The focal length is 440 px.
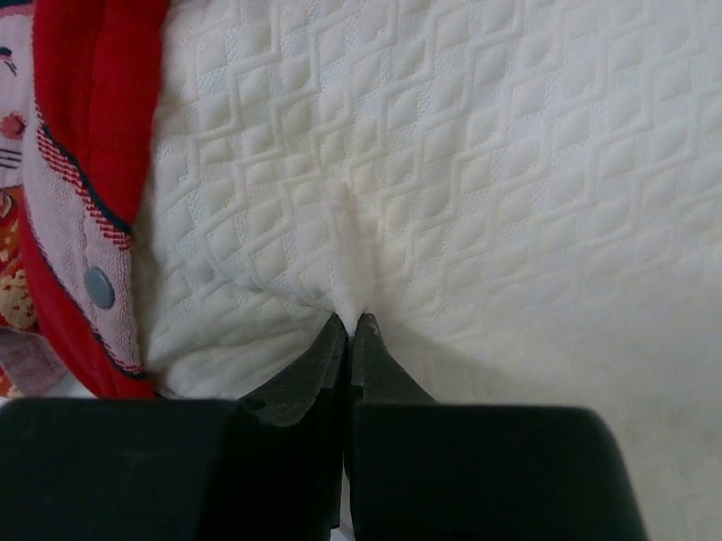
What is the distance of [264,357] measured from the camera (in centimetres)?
14.2

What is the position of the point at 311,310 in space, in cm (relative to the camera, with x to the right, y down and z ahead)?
(-1.8, 1.3, 13.8)

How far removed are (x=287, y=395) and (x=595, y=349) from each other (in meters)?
0.094

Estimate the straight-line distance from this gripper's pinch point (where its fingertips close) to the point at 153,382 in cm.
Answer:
7.3

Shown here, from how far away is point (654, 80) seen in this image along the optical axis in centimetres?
11.7

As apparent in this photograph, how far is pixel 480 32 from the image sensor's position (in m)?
0.119

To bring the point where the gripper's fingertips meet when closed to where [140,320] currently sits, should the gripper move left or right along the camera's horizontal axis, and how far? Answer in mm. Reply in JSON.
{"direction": "left", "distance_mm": 70}

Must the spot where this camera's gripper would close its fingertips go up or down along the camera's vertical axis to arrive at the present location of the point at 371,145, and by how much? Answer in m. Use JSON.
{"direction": "up", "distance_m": 0.056}

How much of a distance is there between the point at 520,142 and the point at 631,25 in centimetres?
4.0

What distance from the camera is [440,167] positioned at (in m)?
0.131

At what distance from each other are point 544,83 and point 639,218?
4.5 centimetres

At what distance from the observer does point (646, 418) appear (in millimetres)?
126

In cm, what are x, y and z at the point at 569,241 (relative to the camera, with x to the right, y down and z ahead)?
(5.6, -0.7, 12.6)

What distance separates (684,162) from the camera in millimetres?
120

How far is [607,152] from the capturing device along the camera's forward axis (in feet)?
0.398

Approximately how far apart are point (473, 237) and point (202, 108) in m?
0.087

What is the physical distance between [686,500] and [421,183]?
11.6cm

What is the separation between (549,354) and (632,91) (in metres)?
0.077

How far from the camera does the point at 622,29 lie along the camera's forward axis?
115mm

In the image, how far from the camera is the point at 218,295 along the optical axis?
137mm

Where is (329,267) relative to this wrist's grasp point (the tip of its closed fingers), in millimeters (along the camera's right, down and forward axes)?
(-6, -19, -18)

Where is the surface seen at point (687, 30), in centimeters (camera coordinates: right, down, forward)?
(8.4, -6.3, 11.6)
